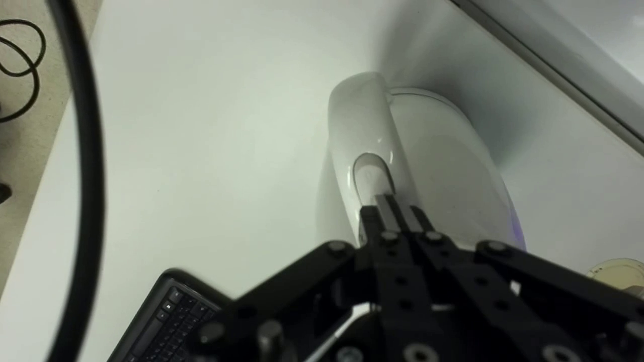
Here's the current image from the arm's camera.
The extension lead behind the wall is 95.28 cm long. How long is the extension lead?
95.28 cm
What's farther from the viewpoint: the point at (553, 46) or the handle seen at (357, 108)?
point at (553, 46)
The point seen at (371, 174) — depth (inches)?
7.2
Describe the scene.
A black gripper reaches over a white table towards a glossy white object with a handle, which looks like a kettle seen from above. Part of a black keyboard is at the bottom left, and a thick black cable curves down the left side. Beyond the table's edge, a beige floor with another looping cable is visible.
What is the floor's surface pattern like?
Speckled beige
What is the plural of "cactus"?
Cacti or cactuses
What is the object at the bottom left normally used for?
Typing
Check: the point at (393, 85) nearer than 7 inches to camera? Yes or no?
no
